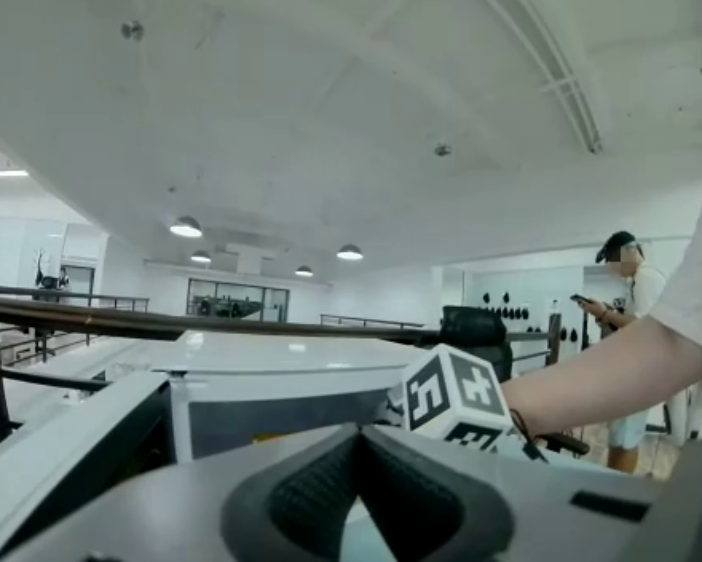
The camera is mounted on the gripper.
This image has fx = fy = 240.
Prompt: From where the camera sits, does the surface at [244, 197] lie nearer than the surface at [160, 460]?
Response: nope

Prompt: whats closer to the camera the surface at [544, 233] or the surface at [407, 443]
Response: surface at [407, 443]

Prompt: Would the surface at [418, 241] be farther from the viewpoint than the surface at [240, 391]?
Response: yep

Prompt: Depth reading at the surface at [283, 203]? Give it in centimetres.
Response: 472

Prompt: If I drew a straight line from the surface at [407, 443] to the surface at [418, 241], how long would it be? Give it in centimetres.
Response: 467

